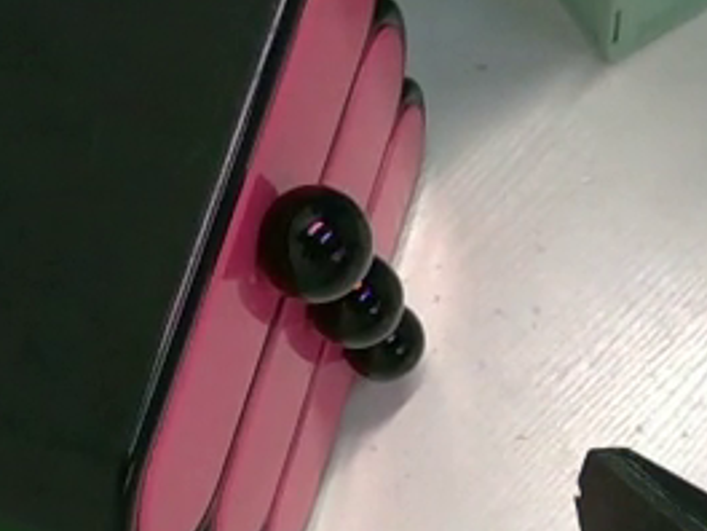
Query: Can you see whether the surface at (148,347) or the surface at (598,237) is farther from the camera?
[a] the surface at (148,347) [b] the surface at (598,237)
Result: [b]
